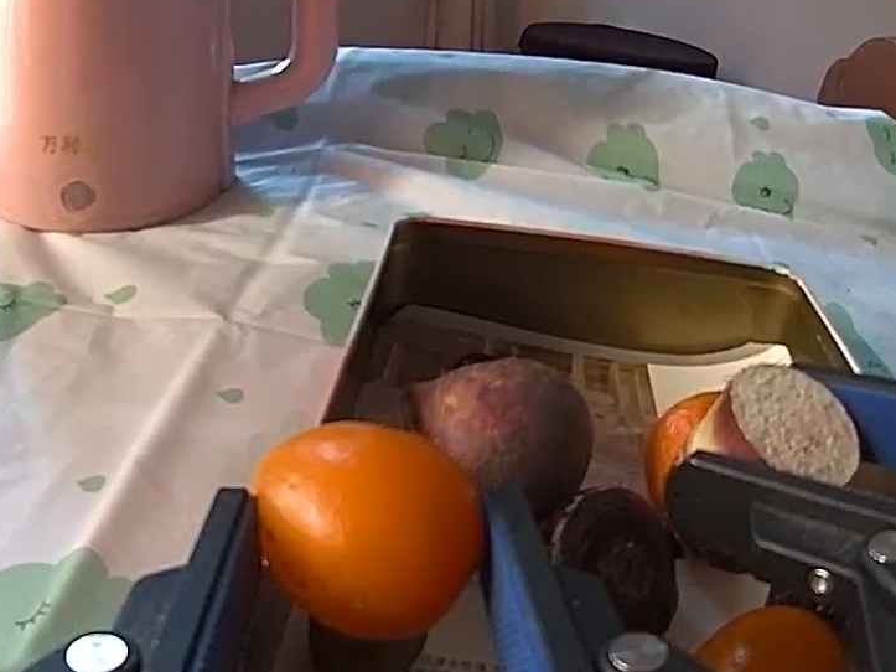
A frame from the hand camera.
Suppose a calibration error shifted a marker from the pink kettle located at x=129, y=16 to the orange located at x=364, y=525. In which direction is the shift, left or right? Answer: Right
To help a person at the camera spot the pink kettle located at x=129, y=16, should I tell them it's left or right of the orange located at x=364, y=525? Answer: Left
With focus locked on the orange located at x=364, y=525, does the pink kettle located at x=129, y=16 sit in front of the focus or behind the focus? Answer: Behind the focus
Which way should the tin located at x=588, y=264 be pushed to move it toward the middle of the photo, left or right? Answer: Left
